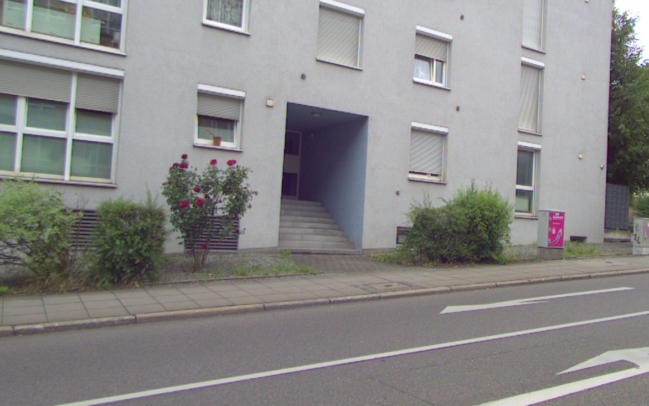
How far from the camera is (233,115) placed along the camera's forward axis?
43.4 ft

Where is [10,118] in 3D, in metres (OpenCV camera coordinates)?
(-6.21, -1.62, 10.90)

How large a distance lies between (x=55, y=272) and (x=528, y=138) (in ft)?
48.7

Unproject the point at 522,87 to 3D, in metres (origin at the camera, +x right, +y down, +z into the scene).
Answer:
(6.69, -3.74, 18.20)

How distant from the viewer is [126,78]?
11.8 metres

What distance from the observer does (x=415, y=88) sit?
51.6ft

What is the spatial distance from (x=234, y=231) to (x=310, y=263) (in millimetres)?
1992

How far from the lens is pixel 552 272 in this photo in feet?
38.6

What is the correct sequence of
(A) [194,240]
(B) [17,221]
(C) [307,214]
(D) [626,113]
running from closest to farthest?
(B) [17,221] → (A) [194,240] → (C) [307,214] → (D) [626,113]

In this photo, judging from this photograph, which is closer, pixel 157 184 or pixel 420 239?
pixel 157 184

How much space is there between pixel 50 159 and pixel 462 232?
9.30m

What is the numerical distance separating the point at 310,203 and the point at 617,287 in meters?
8.90

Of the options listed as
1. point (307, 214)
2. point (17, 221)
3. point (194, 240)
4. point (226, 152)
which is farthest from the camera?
point (307, 214)

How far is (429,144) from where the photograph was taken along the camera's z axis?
1628cm

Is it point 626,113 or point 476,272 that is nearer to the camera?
point 476,272

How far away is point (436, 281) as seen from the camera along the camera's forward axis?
406 inches

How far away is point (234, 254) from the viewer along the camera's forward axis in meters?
12.5

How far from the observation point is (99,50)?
11.5 meters

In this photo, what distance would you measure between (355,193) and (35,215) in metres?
8.36

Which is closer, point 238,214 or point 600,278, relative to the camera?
point 600,278

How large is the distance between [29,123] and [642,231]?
55.2 ft

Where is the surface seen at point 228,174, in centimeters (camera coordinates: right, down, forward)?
(-187, -54, 1073)

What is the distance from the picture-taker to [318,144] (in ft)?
56.3
